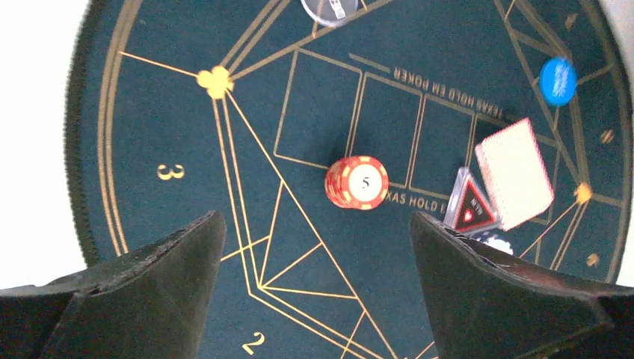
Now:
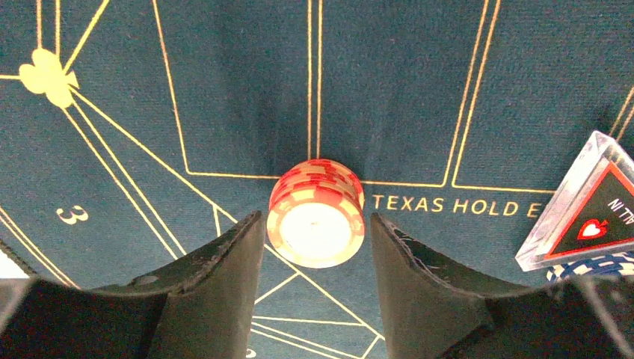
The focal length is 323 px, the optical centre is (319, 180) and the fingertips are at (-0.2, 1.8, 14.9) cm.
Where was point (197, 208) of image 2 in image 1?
[270, 180]
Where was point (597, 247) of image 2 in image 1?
[472, 226]
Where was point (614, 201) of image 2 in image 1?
[472, 200]
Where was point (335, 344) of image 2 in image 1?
[333, 321]
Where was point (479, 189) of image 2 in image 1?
[420, 192]
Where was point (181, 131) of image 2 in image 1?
[280, 128]
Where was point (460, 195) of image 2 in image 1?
[412, 194]
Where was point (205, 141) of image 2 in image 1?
[292, 137]
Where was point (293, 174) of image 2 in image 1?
[337, 167]
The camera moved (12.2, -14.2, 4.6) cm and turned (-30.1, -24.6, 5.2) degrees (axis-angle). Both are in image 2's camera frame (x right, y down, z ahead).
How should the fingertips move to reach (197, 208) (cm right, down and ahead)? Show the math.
In image 1: (270, 180)
Lens distortion: small
With the camera's turn undone = (270, 180) rotated by (30.1, 24.6, -5.2) degrees = (410, -15)
Shift in y = -15 - 208 = -223 px
Pixels from centre = -15 - 180 = -195 px
Depth = (focal length * move down - pixels from centre * move ahead) / shift = (323 * (-14.2) - (-195) * 4.6) / (-223) = (-4586.6 - (-897)) / (-223) = -3689.6 / (-223) = 16.5 cm
Right of the camera = (x - centre x) * depth / focal length = (197 - 319) * 16.5 / 323 = -6.2 cm
Down from the camera = (y - centre y) * depth / focal length = (208 - 180) * 16.5 / 323 = 1.4 cm
From the fingertips = (right, down, depth) - fingertips = (-6.2, 1.4, 16.5) - (-0.2, 1.8, 14.9) = (-6.0, -0.4, 1.6) cm
Between the fingers? no
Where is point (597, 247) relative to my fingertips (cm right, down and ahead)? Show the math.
In image 1: (472, 226)
Lens distortion: small
With the camera's turn undone = (472, 226) rotated by (30.1, 24.6, -5.2) degrees = (734, -5)
Shift in y = -5 - 247 = -252 px
Pixels from centre = -5 - 180 = -185 px
Depth = (focal length * move down - pixels from centre * move ahead) / shift = (323 * (-14.2) - (-185) * 4.6) / (-252) = (-4586.6 - (-851)) / (-252) = -3735.6 / (-252) = 14.8 cm
Right of the camera ≈ 13.0 cm
Down from the camera ≈ 3.1 cm
From the fingertips = (right, down, depth) - fingertips = (13.0, 3.1, 14.8) - (-0.2, 1.8, 14.9) = (13.2, 1.3, -0.1) cm
Between the fingers? no
